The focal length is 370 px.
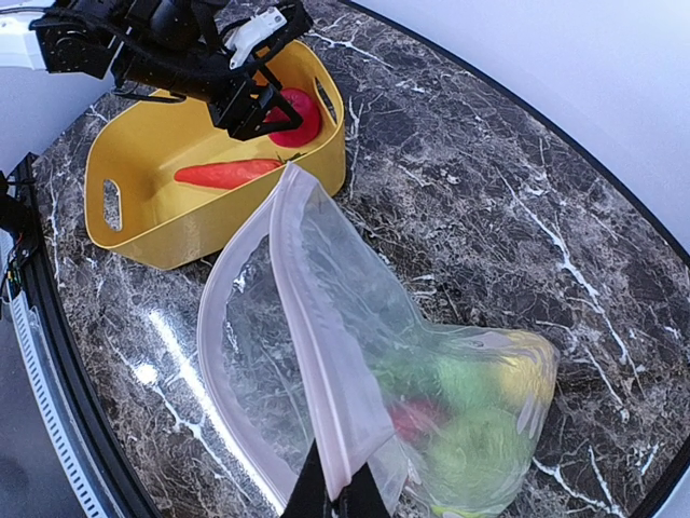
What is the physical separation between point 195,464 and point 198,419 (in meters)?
0.06

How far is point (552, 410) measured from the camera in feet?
1.04

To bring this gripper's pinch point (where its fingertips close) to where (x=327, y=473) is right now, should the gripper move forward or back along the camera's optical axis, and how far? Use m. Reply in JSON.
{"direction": "back", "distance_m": 0.022}

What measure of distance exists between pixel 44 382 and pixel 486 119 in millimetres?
744

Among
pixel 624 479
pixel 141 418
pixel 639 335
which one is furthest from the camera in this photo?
pixel 141 418

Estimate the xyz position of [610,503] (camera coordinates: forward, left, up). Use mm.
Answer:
(263, -303, -267)

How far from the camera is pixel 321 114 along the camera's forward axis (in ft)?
1.48

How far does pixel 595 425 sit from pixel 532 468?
0.281 ft

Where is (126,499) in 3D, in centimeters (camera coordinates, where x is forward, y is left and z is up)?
(34.5, 26.1, -30.0)

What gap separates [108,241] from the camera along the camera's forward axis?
0.36 meters

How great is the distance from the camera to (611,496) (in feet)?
0.87

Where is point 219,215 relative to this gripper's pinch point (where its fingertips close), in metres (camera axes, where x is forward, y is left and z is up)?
(0.258, 0.114, 0.096)

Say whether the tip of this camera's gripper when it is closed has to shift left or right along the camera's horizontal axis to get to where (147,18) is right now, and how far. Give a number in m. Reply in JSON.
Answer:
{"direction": "left", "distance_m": 0.155}

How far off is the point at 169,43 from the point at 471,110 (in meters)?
0.39

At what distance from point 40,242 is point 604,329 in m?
0.85

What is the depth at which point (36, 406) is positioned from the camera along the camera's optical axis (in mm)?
405

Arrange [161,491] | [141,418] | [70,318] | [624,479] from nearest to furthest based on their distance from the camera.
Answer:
[624,479] < [161,491] < [141,418] < [70,318]

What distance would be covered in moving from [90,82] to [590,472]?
41.13 inches

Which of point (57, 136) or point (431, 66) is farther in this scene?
point (57, 136)

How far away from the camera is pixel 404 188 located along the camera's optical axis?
43.1 centimetres

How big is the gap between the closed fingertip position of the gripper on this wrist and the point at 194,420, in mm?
347

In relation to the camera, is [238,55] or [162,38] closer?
[162,38]

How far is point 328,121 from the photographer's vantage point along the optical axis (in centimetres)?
45.3

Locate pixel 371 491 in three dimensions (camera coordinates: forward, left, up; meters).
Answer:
(0.065, -0.007, -0.047)

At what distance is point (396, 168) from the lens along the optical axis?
0.44 metres

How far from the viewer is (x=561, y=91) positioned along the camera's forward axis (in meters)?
0.40

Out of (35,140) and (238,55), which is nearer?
(238,55)
